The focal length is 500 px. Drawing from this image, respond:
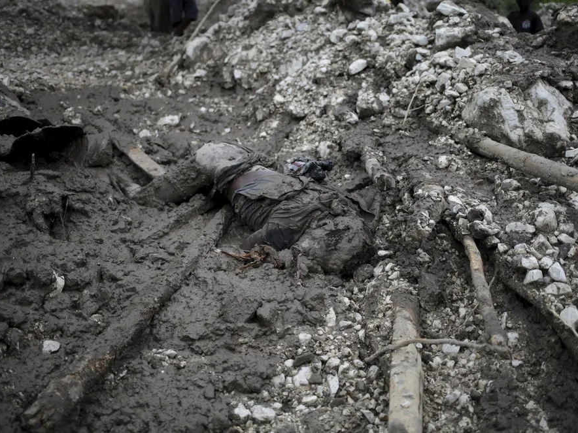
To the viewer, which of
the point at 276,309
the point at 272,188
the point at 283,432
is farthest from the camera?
the point at 272,188

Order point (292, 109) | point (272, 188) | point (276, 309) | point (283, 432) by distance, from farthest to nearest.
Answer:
point (292, 109) > point (272, 188) > point (276, 309) > point (283, 432)

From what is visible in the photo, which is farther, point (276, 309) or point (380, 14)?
point (380, 14)

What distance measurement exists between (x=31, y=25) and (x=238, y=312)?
17.4ft

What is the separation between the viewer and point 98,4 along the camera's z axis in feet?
21.5

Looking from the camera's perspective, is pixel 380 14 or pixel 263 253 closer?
pixel 263 253

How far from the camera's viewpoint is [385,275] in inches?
136

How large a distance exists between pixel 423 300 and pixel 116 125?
3.52m

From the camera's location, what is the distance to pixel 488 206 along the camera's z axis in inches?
140

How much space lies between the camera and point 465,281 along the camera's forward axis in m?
3.35

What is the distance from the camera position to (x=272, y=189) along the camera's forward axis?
3933 mm

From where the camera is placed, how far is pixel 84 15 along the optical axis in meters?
6.60

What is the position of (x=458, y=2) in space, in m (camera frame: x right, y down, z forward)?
(1.79, -2.27, 5.34)

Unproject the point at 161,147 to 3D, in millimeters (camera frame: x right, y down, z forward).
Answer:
(-1248, -680, 4944)

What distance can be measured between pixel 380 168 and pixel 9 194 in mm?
2733

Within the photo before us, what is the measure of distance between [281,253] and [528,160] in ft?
6.09

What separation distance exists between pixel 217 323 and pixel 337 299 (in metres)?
0.82

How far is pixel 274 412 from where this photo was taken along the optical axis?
9.34ft

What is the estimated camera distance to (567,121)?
3883mm

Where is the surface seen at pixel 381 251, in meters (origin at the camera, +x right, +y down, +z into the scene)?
(0.66, 0.25, 3.60)

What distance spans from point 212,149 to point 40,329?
1975mm

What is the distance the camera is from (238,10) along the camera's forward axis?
6271 mm

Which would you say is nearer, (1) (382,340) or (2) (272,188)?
(1) (382,340)
